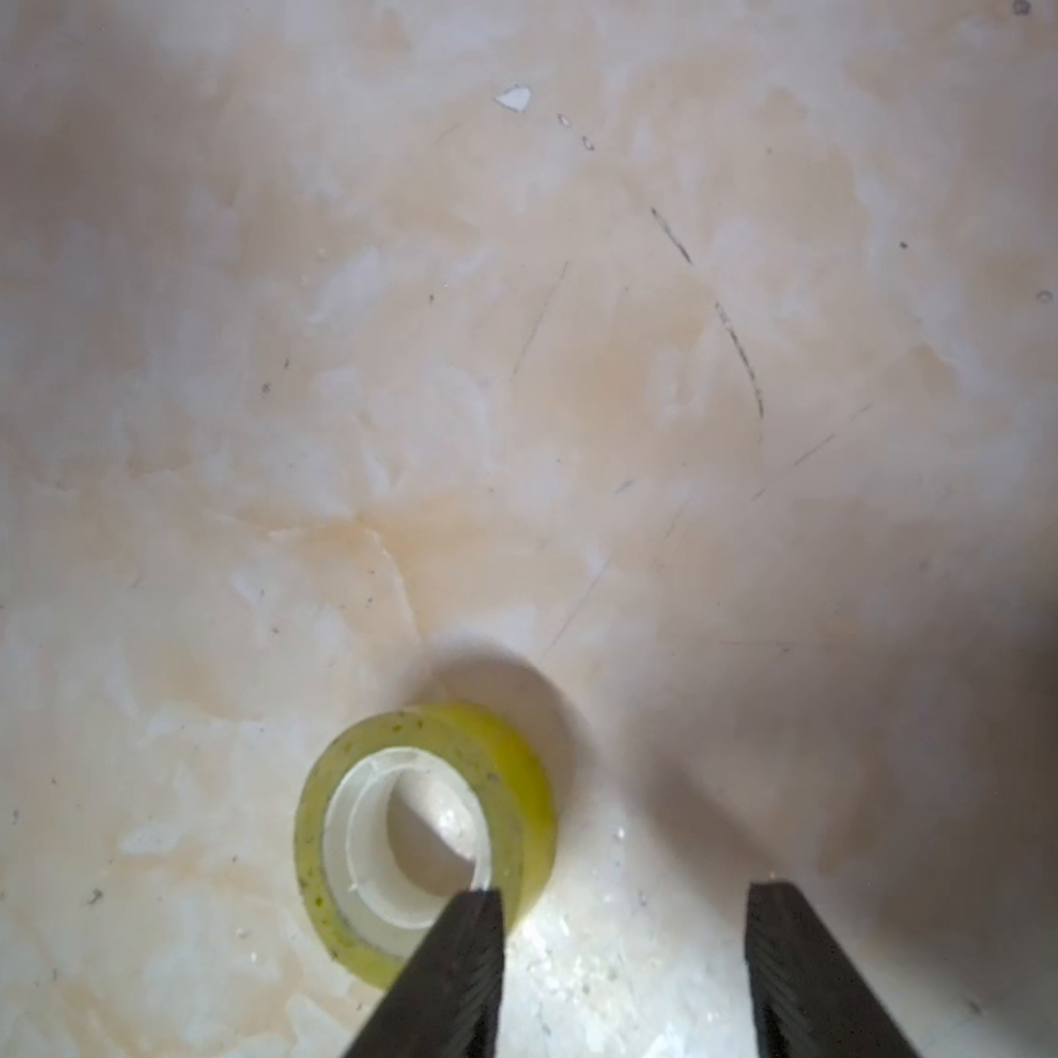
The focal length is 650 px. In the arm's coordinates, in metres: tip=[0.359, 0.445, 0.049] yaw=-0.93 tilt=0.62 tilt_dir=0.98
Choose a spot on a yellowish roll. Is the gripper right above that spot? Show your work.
Yellowish roll: at (446, 754)
Where the gripper would land: (652, 872)
Gap right in the image ~ -0.035 m
Gap up in the image ~ 0.022 m
Image right, in the arm's axes = (cos(yaw), sin(yaw)) = (cos(-0.93), sin(-0.93)) = (0.598, -0.802)
Image up, in the arm's axes = (-sin(yaw), cos(yaw)) = (0.802, 0.598)
Move = gap right * image right + gap up * image up = -0.035 * (0.598, -0.802) + 0.022 * (0.802, 0.598) = (-0.003, 0.041) m
Goal = tip + move = (0.359, 0.445) + (-0.003, 0.041) = (0.356, 0.486) m
Distance to move = sqrt((-0.003)**2 + 0.041**2) = 0.041 m
Lined up (within 0.02 m)? 0.041 >= 0.02, so no
